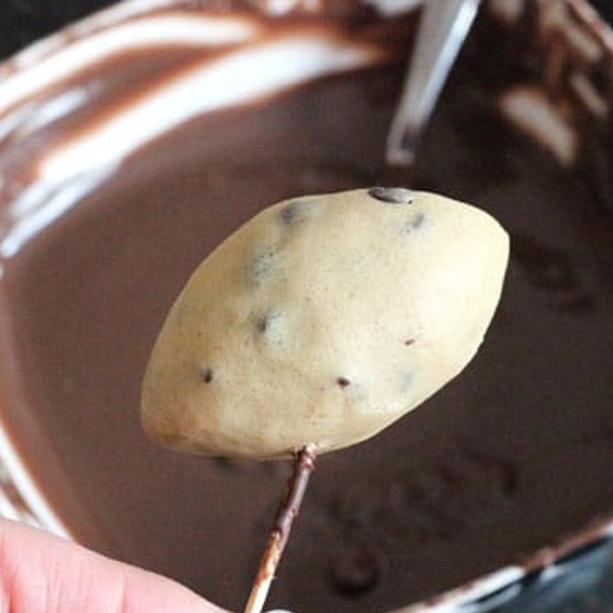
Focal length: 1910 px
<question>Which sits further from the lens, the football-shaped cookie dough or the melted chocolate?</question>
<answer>the melted chocolate</answer>
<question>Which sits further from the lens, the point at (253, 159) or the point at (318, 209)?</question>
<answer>the point at (253, 159)</answer>
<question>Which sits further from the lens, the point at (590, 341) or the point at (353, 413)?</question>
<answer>the point at (590, 341)</answer>
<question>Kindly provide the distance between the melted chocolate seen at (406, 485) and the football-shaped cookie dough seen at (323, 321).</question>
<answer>approximately 9.6 cm</answer>
